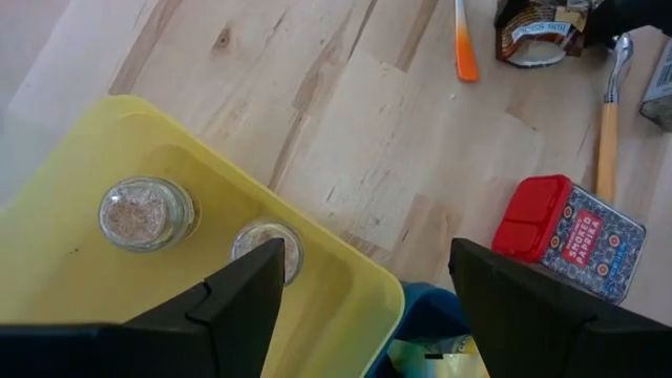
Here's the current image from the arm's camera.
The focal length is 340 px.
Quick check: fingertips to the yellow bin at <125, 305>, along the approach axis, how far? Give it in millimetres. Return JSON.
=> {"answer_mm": 80}
